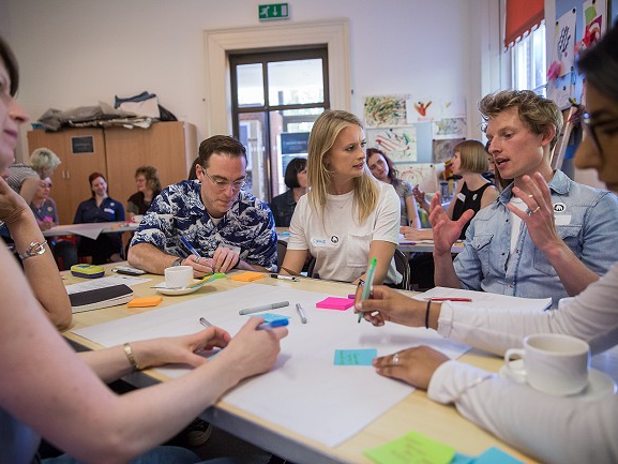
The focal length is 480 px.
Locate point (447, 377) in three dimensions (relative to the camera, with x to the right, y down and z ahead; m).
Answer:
(0.24, 0.25, 0.83)

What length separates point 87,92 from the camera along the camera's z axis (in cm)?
639

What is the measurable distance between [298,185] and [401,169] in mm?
1667

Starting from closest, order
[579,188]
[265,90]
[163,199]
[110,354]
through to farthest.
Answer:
[110,354]
[579,188]
[163,199]
[265,90]

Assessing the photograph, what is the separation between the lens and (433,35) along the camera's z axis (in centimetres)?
572

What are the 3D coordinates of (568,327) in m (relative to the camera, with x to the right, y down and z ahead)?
(0.53, 0.19, 0.99)

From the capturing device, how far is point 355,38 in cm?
590

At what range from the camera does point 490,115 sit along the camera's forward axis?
1847 millimetres

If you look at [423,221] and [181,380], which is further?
[423,221]

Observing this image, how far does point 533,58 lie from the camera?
4.46 meters

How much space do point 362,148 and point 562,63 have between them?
215 centimetres

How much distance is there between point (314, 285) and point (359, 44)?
4.92m

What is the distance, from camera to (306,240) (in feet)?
7.57

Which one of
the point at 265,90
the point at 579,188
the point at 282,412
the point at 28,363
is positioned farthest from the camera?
the point at 265,90

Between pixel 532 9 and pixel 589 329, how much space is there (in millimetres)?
4100

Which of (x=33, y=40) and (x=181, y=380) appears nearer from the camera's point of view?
(x=181, y=380)

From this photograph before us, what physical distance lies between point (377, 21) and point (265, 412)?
5.87 m

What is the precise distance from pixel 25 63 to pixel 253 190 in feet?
11.6

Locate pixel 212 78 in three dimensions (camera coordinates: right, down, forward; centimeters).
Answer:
(-122, -194, 610)

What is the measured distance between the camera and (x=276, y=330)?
1.05 meters

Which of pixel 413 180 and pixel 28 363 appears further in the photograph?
pixel 413 180

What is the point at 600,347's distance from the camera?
3.21 feet

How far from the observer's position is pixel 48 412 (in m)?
0.66
